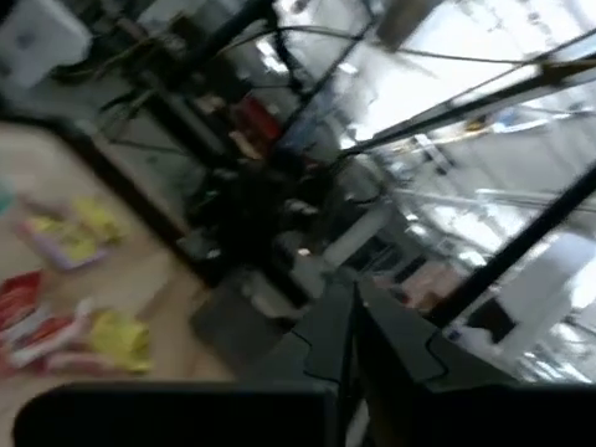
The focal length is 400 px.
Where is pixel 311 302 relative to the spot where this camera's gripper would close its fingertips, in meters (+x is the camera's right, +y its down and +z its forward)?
(0.021, 0.192, 0.970)

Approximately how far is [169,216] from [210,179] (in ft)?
0.64

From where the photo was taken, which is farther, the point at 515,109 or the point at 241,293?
the point at 515,109

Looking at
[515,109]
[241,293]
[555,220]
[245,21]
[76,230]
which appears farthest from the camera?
[515,109]

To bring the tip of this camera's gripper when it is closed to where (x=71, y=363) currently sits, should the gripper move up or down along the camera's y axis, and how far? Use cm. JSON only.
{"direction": "down", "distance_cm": 10.0}

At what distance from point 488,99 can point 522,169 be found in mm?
940

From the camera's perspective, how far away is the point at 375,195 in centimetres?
467.4

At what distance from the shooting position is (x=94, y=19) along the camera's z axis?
3727mm

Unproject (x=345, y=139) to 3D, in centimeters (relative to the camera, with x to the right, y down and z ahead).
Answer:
(57.0, -98.9, 474.6)

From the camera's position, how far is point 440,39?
3.63 m

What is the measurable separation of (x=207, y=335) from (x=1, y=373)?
288mm

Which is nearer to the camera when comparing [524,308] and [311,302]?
[311,302]

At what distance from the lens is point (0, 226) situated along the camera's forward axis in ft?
1.35

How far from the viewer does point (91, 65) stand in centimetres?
359.0

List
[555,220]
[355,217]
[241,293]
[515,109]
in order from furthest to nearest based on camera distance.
[355,217], [515,109], [555,220], [241,293]

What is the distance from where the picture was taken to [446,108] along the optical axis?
3987 millimetres

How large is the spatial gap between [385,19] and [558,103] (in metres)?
1.67

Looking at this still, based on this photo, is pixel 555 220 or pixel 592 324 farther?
pixel 592 324

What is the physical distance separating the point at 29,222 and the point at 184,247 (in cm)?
29.0

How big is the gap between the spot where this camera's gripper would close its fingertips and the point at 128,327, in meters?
0.39

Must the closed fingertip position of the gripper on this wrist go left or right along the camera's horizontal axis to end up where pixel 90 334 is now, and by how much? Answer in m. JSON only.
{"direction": "left", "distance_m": 0.216}

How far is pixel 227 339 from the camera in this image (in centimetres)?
56.3

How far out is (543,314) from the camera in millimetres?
3068

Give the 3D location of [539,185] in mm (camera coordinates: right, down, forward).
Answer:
(2384, -374, 3842)

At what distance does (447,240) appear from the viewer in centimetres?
451.3

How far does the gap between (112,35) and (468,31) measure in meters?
3.13

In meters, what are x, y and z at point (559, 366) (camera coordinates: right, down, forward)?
(2.494, 1.369, 3.678)
